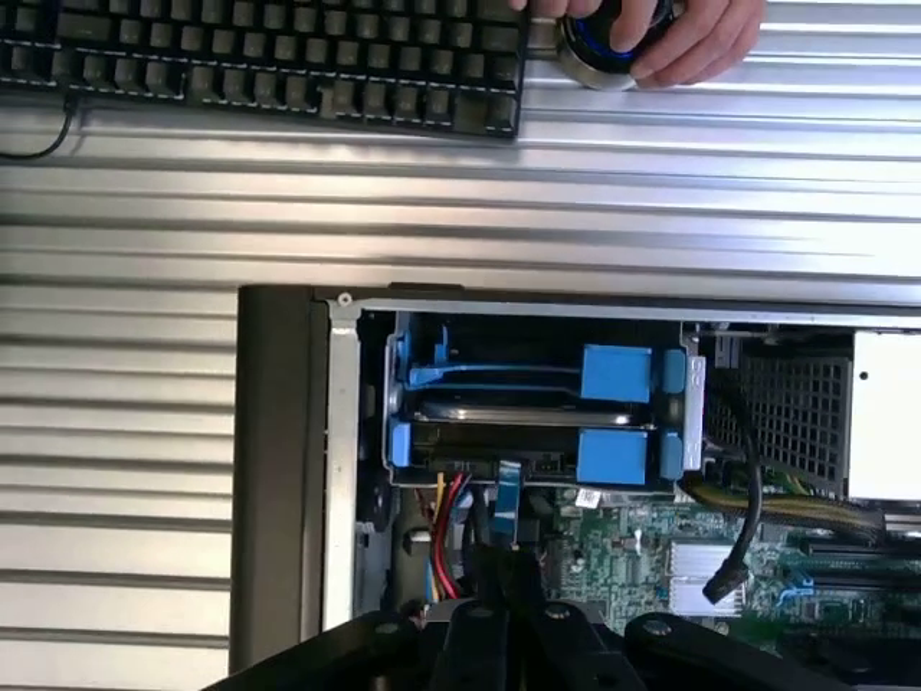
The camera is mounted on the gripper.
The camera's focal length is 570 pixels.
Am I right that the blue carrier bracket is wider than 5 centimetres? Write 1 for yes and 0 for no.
0
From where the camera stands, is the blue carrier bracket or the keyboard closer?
The blue carrier bracket
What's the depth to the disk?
22.7 centimetres
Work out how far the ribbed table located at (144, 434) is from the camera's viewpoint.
38.1 centimetres
